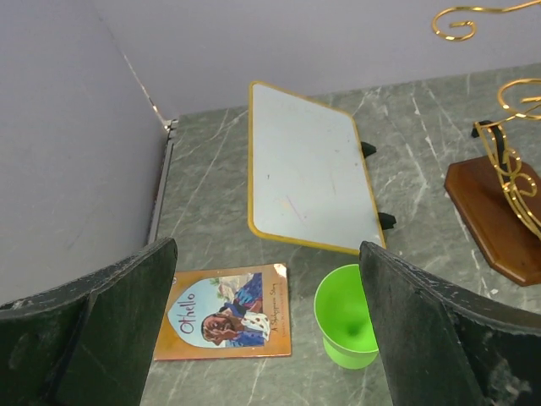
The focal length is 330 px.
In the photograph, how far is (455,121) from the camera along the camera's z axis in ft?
2.018

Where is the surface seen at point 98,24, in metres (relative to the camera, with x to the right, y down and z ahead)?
(-0.286, -0.301, 0.548)

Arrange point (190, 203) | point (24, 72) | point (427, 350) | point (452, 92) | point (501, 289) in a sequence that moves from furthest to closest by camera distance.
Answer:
point (452, 92)
point (190, 203)
point (501, 289)
point (24, 72)
point (427, 350)

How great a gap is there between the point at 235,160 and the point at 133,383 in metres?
0.565

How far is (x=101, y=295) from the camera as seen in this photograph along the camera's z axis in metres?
0.083

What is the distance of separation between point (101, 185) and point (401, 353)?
0.507 m

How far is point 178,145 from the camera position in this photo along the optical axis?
0.701 metres

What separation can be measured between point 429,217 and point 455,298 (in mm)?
481

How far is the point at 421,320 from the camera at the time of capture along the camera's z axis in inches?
3.49

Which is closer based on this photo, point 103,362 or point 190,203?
point 103,362

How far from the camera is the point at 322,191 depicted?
485 millimetres

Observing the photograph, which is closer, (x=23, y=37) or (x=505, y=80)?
(x=23, y=37)

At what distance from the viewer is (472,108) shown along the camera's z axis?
24.57 inches

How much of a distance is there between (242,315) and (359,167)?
0.302m

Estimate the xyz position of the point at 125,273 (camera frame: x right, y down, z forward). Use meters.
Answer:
(-0.043, 0.020, 0.098)

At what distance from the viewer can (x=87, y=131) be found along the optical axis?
0.487 m

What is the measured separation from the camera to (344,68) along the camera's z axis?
0.663 metres

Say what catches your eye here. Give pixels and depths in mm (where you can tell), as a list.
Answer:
- Othello book (224, 311): 487 mm
- green glass (347, 317)
